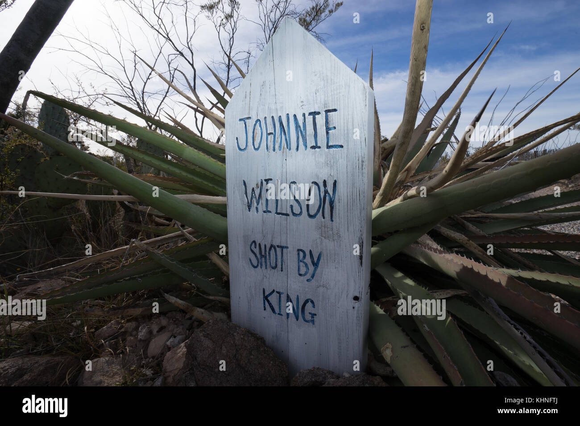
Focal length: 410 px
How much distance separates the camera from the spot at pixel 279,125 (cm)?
I'd estimate 85.8 cm.
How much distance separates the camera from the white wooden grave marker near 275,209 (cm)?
I'd estimate 87.4 cm.
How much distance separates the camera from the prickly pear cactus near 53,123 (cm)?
I'd estimate 192.7 cm.
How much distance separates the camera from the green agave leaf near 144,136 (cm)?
I'd estimate 115.6 cm.
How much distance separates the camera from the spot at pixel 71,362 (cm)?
I'd estimate 98.7 cm.
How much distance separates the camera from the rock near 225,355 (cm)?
I'd estimate 84.0 cm.
